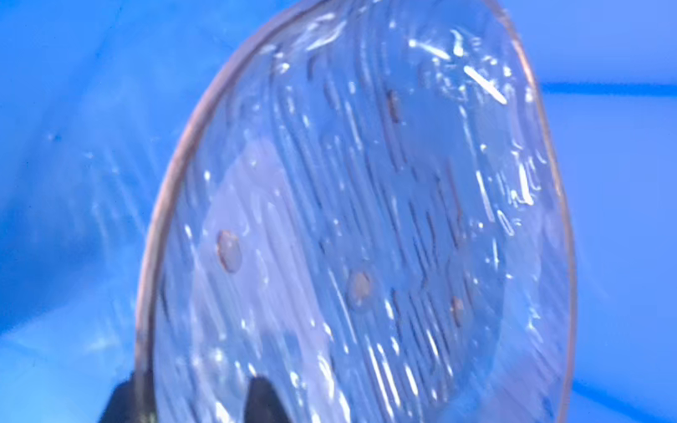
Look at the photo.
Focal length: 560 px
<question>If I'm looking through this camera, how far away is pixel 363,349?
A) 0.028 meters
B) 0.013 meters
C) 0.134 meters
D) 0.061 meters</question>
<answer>C</answer>
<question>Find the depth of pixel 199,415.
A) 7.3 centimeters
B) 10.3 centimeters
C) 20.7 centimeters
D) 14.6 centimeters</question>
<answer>B</answer>
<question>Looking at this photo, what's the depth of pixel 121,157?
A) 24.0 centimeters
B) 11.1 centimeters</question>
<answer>B</answer>
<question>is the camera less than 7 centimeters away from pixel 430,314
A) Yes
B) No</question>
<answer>B</answer>
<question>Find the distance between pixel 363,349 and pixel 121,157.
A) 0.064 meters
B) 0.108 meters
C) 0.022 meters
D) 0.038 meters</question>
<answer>A</answer>
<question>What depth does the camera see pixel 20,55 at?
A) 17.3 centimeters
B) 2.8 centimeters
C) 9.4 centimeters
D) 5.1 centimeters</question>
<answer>C</answer>
